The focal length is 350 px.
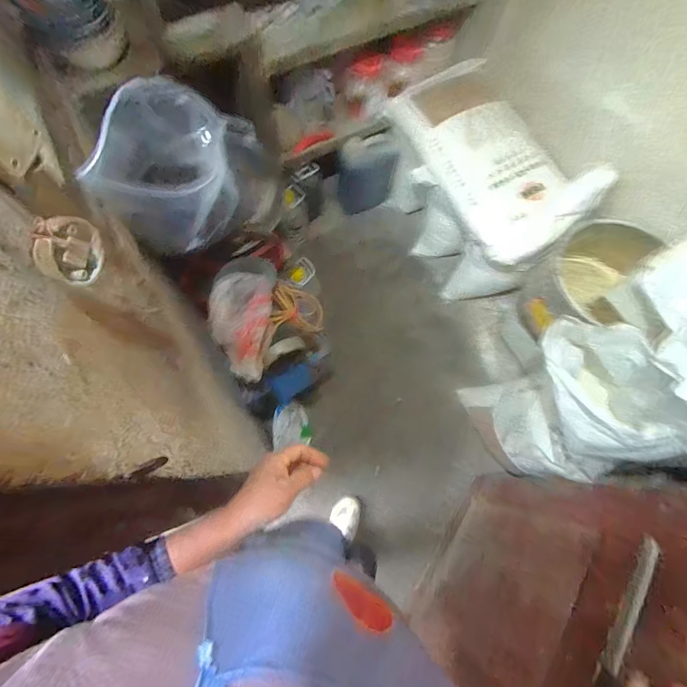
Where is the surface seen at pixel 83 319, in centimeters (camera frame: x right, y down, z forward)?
(-25.8, -2.5, 33.9)

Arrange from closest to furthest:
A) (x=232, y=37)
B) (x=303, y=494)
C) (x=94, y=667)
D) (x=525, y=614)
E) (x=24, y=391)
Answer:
1. (x=94, y=667)
2. (x=24, y=391)
3. (x=525, y=614)
4. (x=232, y=37)
5. (x=303, y=494)

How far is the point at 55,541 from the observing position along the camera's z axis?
21.5 centimetres

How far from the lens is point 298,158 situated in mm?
1341

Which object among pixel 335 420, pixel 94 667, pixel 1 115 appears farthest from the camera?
pixel 335 420

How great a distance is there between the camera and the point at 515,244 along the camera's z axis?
3.964ft

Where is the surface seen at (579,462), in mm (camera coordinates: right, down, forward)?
(654, 329, 1003)

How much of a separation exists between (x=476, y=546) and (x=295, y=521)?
1.953 ft

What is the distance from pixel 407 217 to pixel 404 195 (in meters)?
0.097

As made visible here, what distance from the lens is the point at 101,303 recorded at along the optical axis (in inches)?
15.83

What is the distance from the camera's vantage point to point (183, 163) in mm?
688

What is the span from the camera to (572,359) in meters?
1.025

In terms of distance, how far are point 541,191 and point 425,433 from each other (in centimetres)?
96.1

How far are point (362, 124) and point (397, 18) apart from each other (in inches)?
12.76

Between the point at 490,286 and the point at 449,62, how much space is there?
855mm

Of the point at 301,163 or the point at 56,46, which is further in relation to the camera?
the point at 301,163

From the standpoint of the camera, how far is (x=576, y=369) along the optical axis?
1022 millimetres

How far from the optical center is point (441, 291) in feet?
5.206

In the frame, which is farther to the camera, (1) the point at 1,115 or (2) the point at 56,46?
(2) the point at 56,46

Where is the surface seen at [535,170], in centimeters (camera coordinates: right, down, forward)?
(66.0, -59.7, 121.1)

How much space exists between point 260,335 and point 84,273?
505 millimetres

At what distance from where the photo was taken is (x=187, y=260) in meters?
0.900
